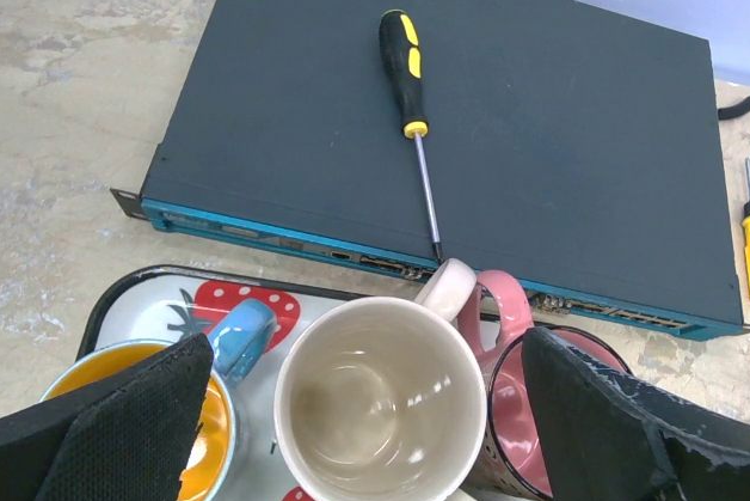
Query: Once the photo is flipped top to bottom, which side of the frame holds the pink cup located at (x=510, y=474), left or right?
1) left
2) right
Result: 2
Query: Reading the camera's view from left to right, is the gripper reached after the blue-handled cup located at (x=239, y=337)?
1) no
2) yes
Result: 2
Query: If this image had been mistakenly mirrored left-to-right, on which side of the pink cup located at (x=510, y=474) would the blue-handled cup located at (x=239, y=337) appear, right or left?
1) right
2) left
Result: 1
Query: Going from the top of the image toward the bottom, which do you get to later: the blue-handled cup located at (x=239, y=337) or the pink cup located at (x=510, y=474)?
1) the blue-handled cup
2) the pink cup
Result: 2
